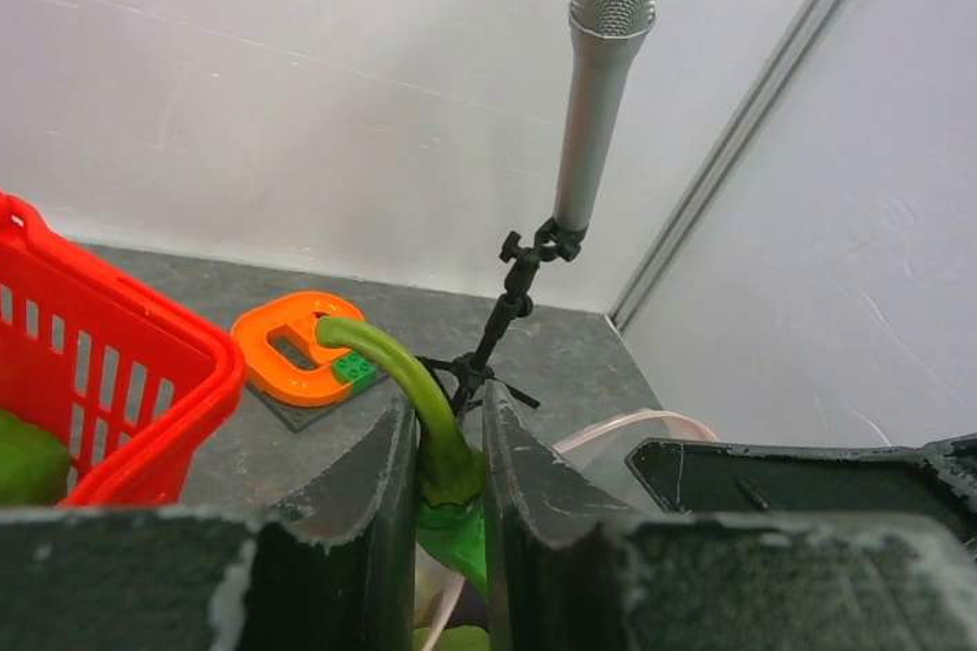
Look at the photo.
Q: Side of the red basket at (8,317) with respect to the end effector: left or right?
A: Left
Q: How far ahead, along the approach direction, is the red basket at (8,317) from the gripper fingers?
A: 109 millimeters
